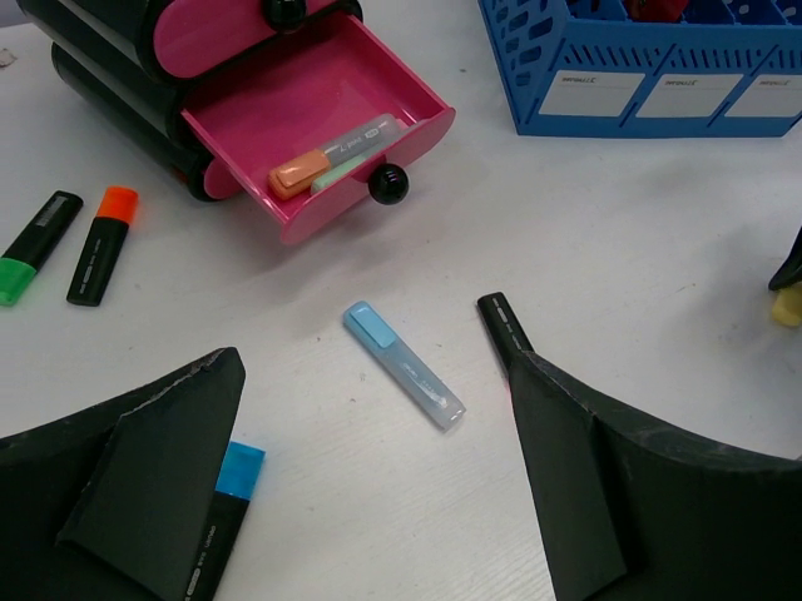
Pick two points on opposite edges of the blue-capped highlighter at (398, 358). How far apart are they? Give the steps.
Real size ~ 11.6 cm
Endpoints: (350, 308), (457, 421)
Apparent size = sqrt((457 - 350)**2 + (421 - 308)**2) = 156 px
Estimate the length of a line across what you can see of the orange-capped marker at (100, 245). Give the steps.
Real size ~ 2.5 cm
Endpoints: (87, 240), (118, 252)
Apparent size = sqrt((118 - 87)**2 + (252 - 240)**2) = 33 px
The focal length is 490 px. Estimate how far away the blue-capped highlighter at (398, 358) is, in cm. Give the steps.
Depth = focal length * real size / apparent size = 490 * 11.6 / 156 = 36.4 cm
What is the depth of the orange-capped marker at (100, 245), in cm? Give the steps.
Depth = focal length * real size / apparent size = 490 * 2.5 / 33 = 37.1 cm
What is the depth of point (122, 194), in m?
0.40
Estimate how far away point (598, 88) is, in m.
0.46
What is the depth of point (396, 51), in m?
0.55
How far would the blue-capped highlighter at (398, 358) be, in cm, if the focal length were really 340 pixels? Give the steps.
Depth = focal length * real size / apparent size = 340 * 11.6 / 156 = 25.3 cm
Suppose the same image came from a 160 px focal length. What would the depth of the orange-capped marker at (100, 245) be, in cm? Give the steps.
Depth = focal length * real size / apparent size = 160 * 2.5 / 33 = 12.1 cm
